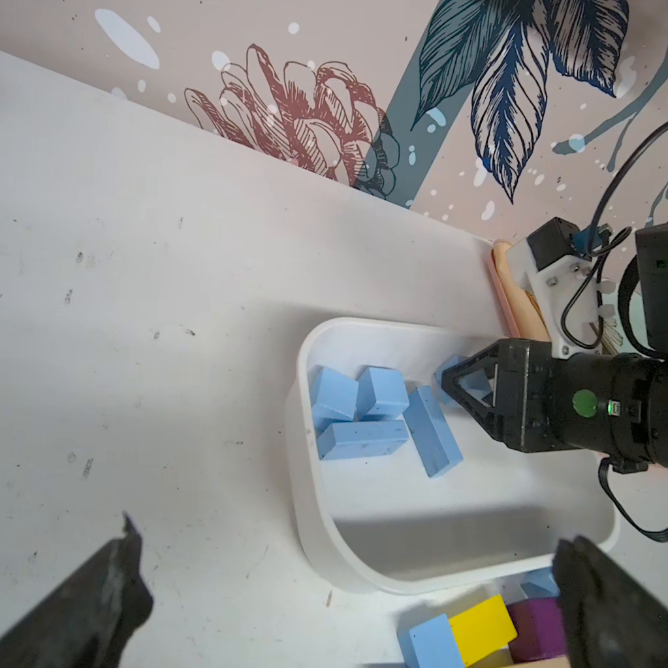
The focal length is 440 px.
Would moving the gripper 100 millimeters in its pointing direction leave it still before the blue bar block @ <423, 416>? yes
How should I move, left or right, to get my gripper in line with the white tub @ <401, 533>? Right, no doubt.
Should the end effector go left or right so it's aligned with the blue bar block @ <423, 416>? Looks like right.
lateral delta fingertips to the blue cube @ <332, 391>
Use millimetres. 9 millimeters to the left.
Would the blue cube @ <332, 391> remain out ahead of the end effector after it moves 100 millimeters forward? yes
